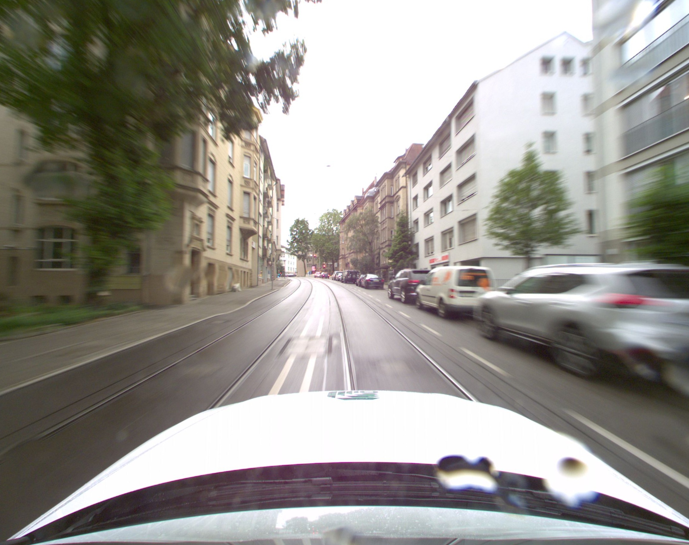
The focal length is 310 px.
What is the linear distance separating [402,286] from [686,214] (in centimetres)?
1067

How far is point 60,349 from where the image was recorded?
274 inches

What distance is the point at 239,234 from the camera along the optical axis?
2692cm

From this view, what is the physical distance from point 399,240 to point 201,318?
2844 cm

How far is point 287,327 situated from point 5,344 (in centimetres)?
666

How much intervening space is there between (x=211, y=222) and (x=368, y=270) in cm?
3344

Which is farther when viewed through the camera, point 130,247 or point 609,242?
point 609,242

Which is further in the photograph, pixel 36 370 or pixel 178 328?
pixel 178 328

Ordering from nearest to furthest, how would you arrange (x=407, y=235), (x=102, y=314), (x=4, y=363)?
1. (x=4, y=363)
2. (x=102, y=314)
3. (x=407, y=235)

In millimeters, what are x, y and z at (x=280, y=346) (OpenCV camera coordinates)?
(-1416, 1606, 6884)

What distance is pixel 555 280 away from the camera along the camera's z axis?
5.39 m

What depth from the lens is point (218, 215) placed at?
22.0 metres

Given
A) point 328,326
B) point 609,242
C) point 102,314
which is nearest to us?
point 328,326

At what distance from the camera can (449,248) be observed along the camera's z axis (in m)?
28.6

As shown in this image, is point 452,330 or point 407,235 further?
point 407,235

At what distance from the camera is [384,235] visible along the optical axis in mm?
48314

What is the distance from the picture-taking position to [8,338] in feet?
25.8

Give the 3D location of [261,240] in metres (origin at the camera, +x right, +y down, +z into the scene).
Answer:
(-10.11, -3.91, 38.04)

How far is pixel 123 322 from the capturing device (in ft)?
35.3

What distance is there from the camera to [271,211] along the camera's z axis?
48545 millimetres

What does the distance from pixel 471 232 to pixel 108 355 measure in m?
22.9

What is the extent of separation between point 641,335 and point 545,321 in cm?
146

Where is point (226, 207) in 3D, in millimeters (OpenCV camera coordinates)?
(-8922, -4851, 23660)
